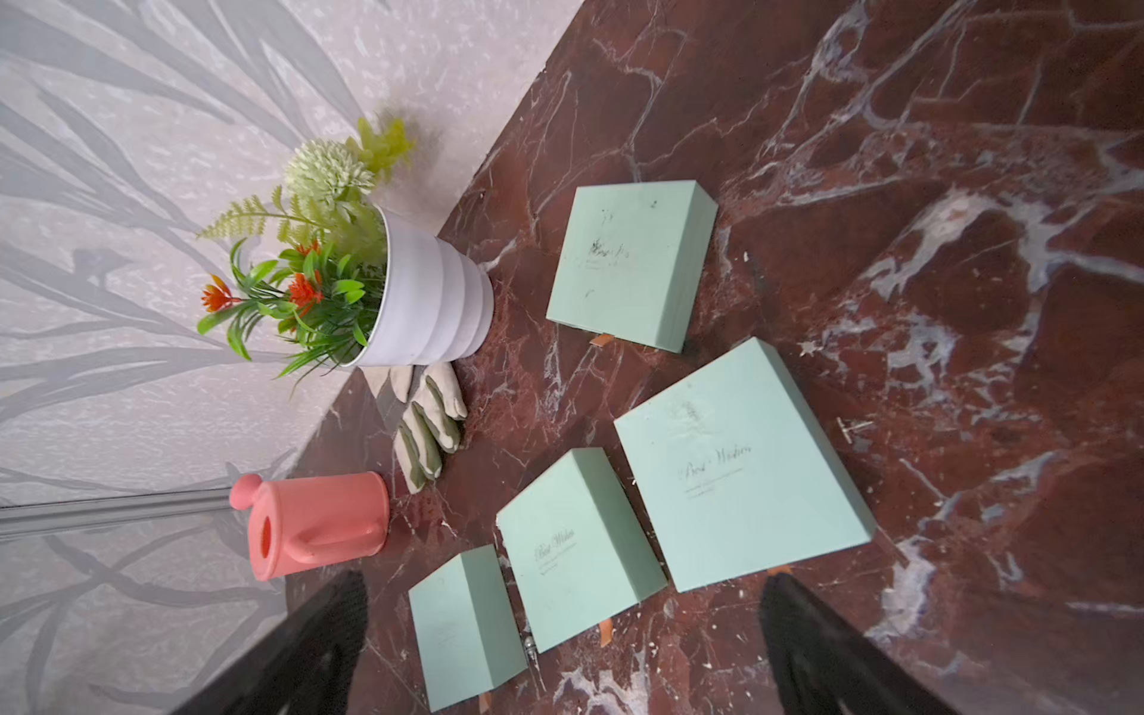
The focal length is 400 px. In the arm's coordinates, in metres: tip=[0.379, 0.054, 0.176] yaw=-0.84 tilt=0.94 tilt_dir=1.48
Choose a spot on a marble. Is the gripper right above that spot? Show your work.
Marble: pixel (911, 147)
Where the gripper would land: (753, 513)
Error right in the image ≈ 0.073 m
Error up in the image ≈ 0.163 m
Image right, in the arm's axes = (cos(yaw), sin(yaw)) = (cos(-0.84), sin(-0.84)) = (0.667, -0.745)
Image up, in the arm's axes = (-sin(yaw), cos(yaw)) = (0.745, 0.667)
Move = error right × image right + error up × image up = 0.073 × (0.667, -0.745) + 0.163 × (0.745, 0.667) = (0.170, 0.054) m
Target = tip + move = (0.379, 0.054) + (0.170, 0.054) = (0.549, 0.108) m
Length of the move = √(0.170² + 0.054²) = 0.178 m
Lined up (within 0.02 m)? 0.178 ≥ 0.02, so no
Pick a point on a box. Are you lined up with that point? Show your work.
Box: pixel (637, 236)
Where the gripper would land: (753, 513)
Error right in the image ≈ -0.056 m
Error up in the image ≈ 0.147 m
Image right, in the arm's axes = (cos(yaw), sin(yaw)) = (cos(-0.84), sin(-0.84)) = (0.667, -0.745)
Image up, in the arm's axes = (-sin(yaw), cos(yaw)) = (0.745, 0.667)
Move = error right × image right + error up × image up = -0.056 × (0.667, -0.745) + 0.147 × (0.745, 0.667) = (0.072, 0.140) m
Target = tip + move = (0.379, 0.054) + (0.072, 0.140) = (0.451, 0.194) m
Length of the move = √(0.072² + 0.140²) = 0.157 m
Lined up (within 0.02 m)? 0.157 ≥ 0.02, so no
